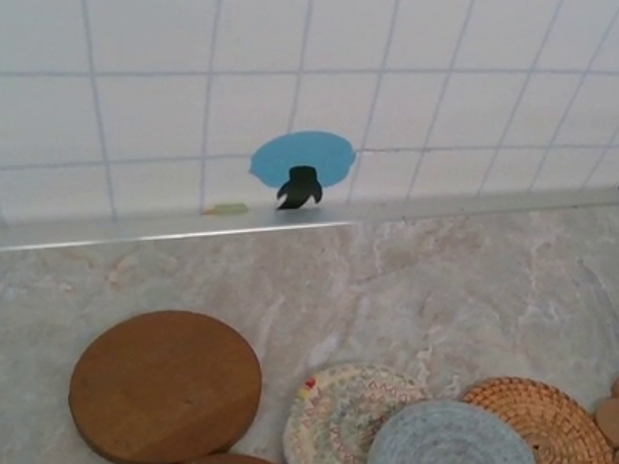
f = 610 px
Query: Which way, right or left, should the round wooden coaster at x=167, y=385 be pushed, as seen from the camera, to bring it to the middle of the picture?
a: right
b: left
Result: a: right
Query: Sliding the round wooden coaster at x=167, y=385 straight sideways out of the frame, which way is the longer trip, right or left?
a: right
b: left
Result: a: right
